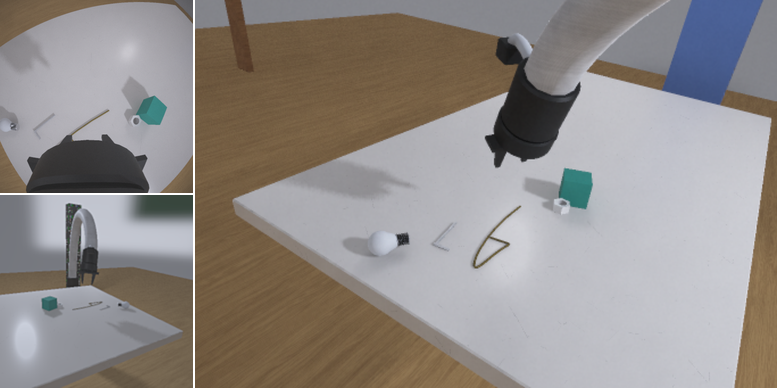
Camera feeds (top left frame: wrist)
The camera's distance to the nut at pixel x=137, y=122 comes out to 24.4 cm.
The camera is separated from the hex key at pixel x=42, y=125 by 21.1 cm.
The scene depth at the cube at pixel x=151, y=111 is 21.3 cm.
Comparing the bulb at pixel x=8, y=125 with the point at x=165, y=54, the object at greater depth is the point at x=165, y=54.
